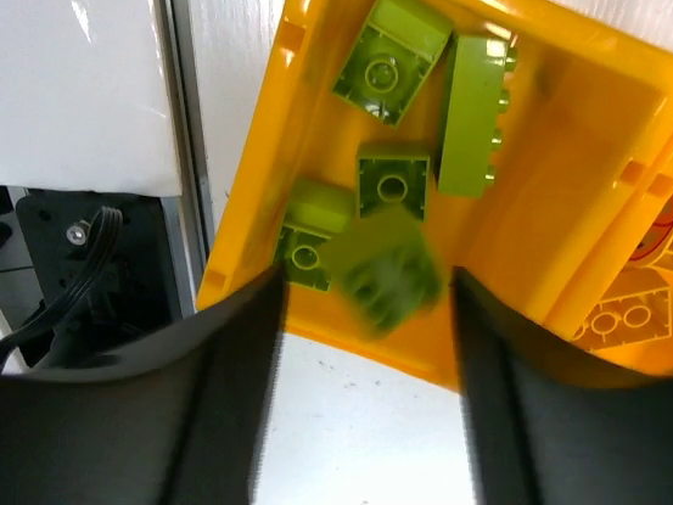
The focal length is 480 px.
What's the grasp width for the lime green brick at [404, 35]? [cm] approximately 3.0 cm
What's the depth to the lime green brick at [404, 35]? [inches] approximately 7.1 in
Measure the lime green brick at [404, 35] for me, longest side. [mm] approximately 45 mm
